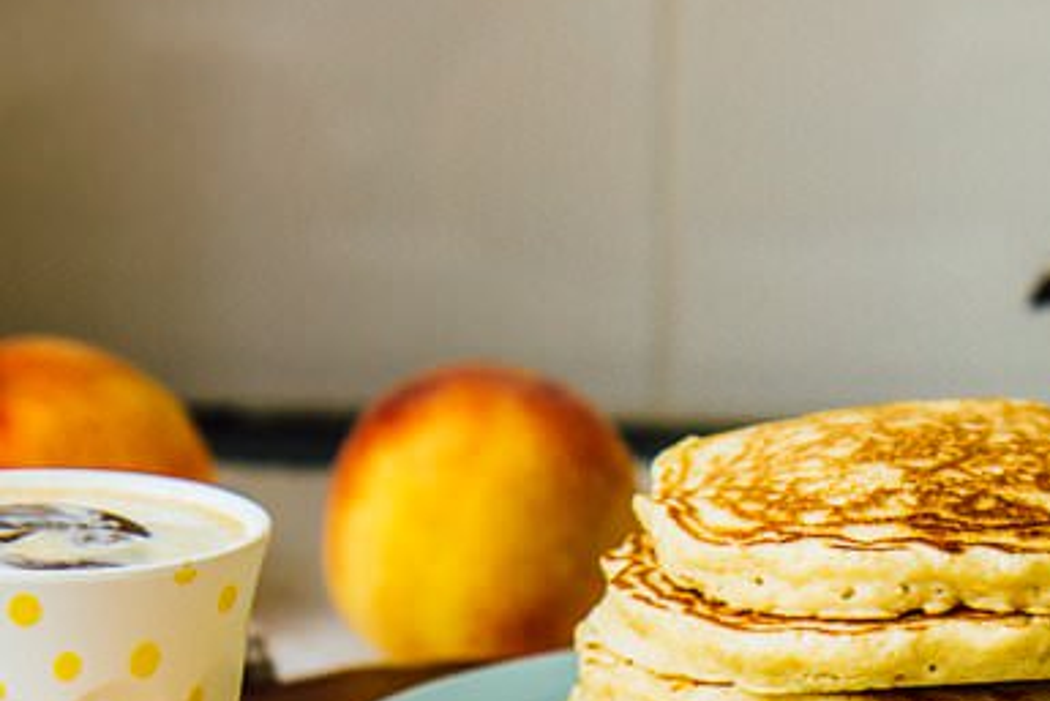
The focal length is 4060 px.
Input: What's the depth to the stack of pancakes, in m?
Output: 0.671m
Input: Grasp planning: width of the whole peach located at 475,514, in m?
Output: 0.070m
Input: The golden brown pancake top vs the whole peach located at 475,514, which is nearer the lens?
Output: The golden brown pancake top
